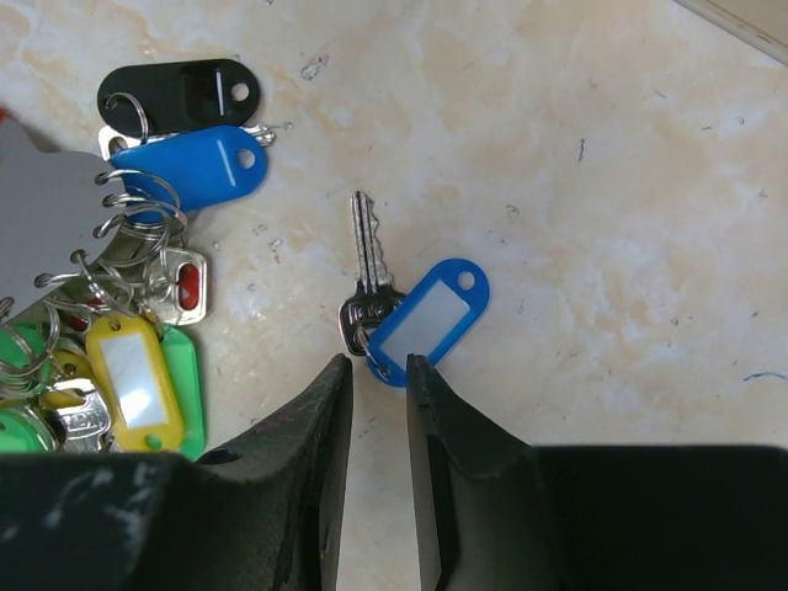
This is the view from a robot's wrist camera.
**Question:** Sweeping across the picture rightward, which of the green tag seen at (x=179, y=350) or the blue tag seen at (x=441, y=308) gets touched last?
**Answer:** The blue tag

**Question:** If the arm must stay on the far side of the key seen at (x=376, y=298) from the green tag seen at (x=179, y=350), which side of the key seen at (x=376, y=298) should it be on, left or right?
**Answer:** Right

